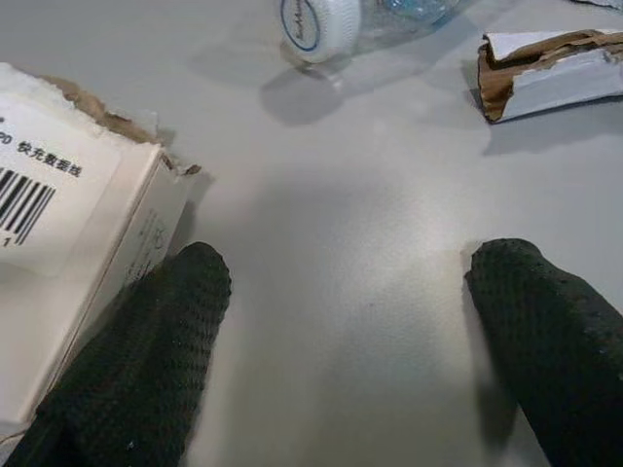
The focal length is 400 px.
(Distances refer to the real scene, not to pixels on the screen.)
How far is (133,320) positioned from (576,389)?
0.244 feet

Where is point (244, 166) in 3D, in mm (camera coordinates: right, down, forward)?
(-22, -21, 124)

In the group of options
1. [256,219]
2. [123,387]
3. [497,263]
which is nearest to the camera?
[123,387]

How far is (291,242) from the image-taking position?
4.31 inches

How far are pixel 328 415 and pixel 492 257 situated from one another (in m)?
0.05

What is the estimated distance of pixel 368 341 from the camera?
96 millimetres

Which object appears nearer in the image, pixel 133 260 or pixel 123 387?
pixel 123 387

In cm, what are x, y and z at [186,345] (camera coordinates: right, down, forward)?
(-2.5, 2.2, 7.6)

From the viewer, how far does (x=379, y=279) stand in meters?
0.10

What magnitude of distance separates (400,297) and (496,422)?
0.03 m

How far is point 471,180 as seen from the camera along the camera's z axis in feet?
0.39

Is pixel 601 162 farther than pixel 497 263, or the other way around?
pixel 601 162

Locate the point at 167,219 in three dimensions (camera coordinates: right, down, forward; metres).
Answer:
(-0.035, -0.004, 0.094)

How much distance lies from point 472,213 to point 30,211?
0.11m

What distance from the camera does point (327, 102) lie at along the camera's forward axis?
138 millimetres

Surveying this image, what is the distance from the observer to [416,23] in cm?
15.7

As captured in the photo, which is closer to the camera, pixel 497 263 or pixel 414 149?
pixel 497 263

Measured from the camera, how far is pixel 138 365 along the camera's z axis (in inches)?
2.44

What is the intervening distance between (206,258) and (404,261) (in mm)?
51

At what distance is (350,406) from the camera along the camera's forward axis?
0.291ft

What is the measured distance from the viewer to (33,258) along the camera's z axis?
7.6 centimetres

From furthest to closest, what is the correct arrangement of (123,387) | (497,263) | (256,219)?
1. (256,219)
2. (497,263)
3. (123,387)

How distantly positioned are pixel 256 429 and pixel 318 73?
0.12 meters
